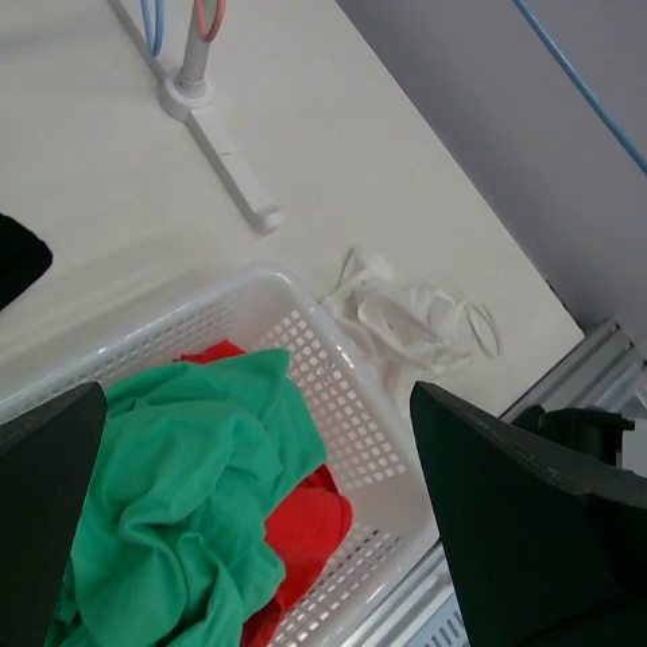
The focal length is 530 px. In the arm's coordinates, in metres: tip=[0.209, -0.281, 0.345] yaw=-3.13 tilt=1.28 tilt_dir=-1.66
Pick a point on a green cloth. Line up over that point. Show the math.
Green cloth: at (206, 445)
Spot straight below the gripper: (166, 471)
Gap right in the image ≈ 0.024 m
Gap up in the image ≈ 0.017 m
Image right, in the arm's axes = (cos(yaw), sin(yaw)) = (cos(-3.13), sin(-3.13)) = (-1.000, -0.012)
Image up, in the arm's axes = (-sin(yaw), cos(yaw)) = (0.012, -1.000)
Move = gap right × image right + gap up × image up = 0.024 × (-1.000, -0.012) + 0.017 × (0.012, -1.000) = (-0.024, -0.017) m
Target = tip + move = (0.209, -0.281) + (-0.024, -0.017) = (0.185, -0.298) m
Length of the move = √((-0.024)² + (-0.017)²) = 0.029 m
Lined up before moving (within 0.02 m)? 0.029 ≥ 0.02, so no
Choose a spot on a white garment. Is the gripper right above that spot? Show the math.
White garment: at (407, 329)
Spot straight below the gripper: (166, 471)
Gap right in the image ≈ 0.235 m
Gap up in the image ≈ 0.151 m
Image right, in the arm's axes = (cos(yaw), sin(yaw)) = (cos(-3.13), sin(-3.13)) = (-1.000, -0.012)
Image up, in the arm's axes = (-sin(yaw), cos(yaw)) = (0.012, -1.000)
Move = gap right × image right + gap up × image up = 0.235 × (-1.000, -0.012) + 0.151 × (0.012, -1.000) = (-0.233, -0.154) m
Target = tip + move = (0.209, -0.281) + (-0.233, -0.154) = (-0.024, -0.435) m
Length of the move = √((-0.233)² + (-0.154)²) = 0.279 m
Lined up (within 0.02 m)? 0.279 ≥ 0.02, so no
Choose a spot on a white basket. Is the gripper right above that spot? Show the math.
White basket: at (263, 309)
Spot straight below the gripper: (166, 471)
Gap right in the image ≈ 0.086 m
Gap up in the image ≈ 0.151 m
Image right, in the arm's axes = (cos(yaw), sin(yaw)) = (cos(-3.13), sin(-3.13)) = (-1.000, -0.012)
Image up, in the arm's axes = (-sin(yaw), cos(yaw)) = (0.012, -1.000)
Move = gap right × image right + gap up × image up = 0.086 × (-1.000, -0.012) + 0.151 × (0.012, -1.000) = (-0.084, -0.152) m
Target = tip + move = (0.209, -0.281) + (-0.084, -0.152) = (0.125, -0.433) m
Length of the move = √((-0.084)² + (-0.152)²) = 0.174 m
Lined up (within 0.02 m)? 0.174 ≥ 0.02, so no
